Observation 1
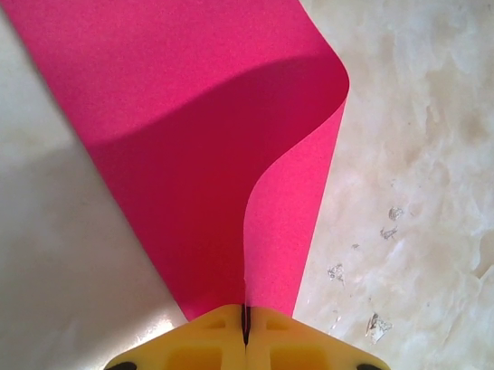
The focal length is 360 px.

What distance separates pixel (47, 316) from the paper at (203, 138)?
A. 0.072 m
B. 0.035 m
A
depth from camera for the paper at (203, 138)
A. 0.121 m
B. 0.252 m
A
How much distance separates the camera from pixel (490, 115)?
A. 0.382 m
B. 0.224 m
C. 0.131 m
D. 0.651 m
B
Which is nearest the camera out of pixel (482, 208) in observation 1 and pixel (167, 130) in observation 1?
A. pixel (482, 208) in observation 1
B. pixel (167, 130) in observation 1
B
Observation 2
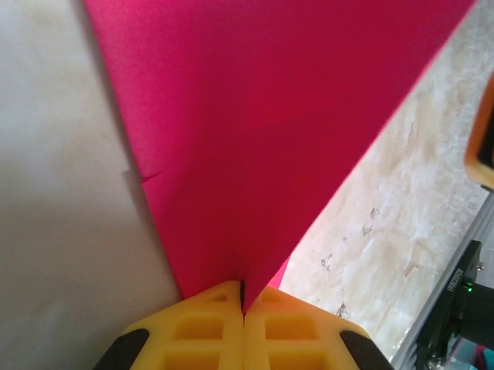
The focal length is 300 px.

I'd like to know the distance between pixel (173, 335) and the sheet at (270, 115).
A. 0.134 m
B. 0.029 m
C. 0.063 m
C
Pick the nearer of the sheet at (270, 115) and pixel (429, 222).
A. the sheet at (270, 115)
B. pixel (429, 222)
A
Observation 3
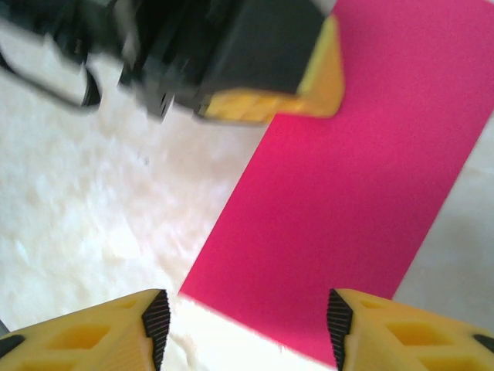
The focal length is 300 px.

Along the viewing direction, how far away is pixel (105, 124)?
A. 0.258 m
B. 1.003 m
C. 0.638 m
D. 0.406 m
A
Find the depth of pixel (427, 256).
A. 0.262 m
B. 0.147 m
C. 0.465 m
B
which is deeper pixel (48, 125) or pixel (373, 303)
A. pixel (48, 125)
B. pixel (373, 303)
A
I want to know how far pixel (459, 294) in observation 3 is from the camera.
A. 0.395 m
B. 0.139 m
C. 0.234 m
B
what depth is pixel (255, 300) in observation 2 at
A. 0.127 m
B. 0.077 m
B
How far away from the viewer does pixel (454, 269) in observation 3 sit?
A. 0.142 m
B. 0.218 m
A
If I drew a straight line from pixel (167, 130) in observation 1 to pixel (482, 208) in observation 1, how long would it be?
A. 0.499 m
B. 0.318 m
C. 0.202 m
C
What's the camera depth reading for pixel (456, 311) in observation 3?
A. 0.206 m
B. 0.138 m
B
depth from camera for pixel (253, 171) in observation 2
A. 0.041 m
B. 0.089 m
B
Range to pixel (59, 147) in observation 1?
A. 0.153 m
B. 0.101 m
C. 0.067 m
B
